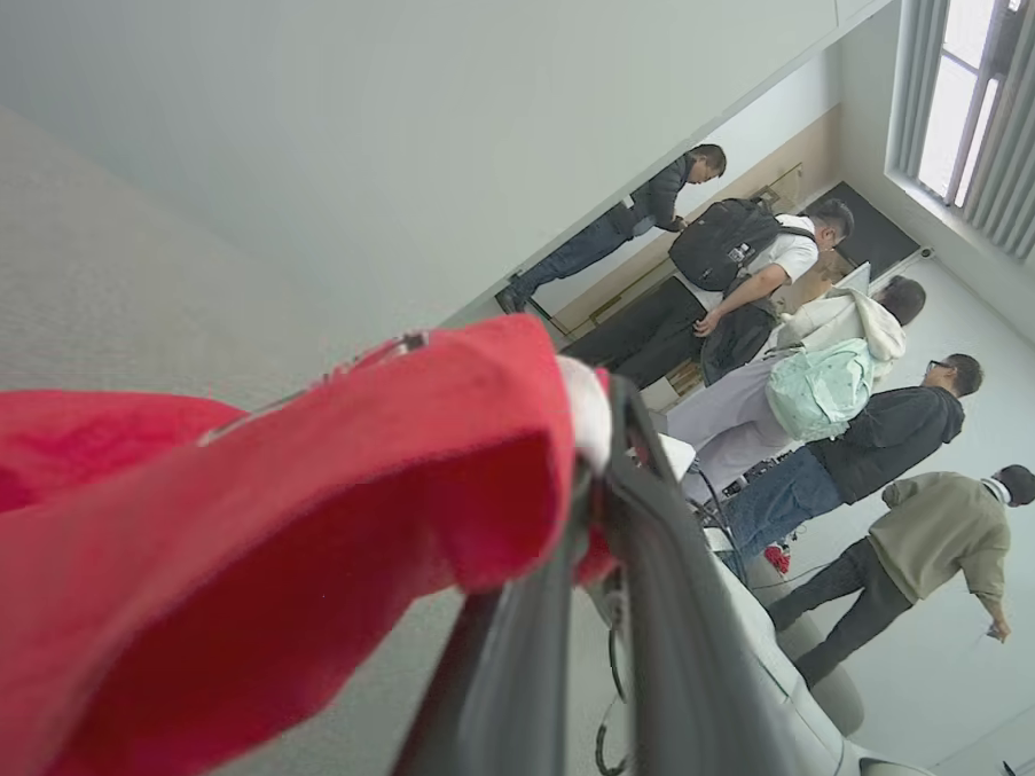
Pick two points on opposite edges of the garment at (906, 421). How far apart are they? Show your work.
Actual size ≈ 50.9 cm
Edges: (830, 475), (949, 392)
Size in the image = √((949 - 830)² + (475 - 392)²) = 145 px
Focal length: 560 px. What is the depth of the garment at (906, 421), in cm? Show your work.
Distance from the camera = focal length × actual size / size in the image = 560 × 50.9 / 145 = 196.6 cm
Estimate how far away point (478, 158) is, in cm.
83.5
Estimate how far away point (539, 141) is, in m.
0.853
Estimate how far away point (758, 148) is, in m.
3.115
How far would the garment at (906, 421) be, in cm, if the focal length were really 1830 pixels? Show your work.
Distance from the camera = focal length × actual size / size in the image = 1830 × 50.9 / 145 = 642.4 cm
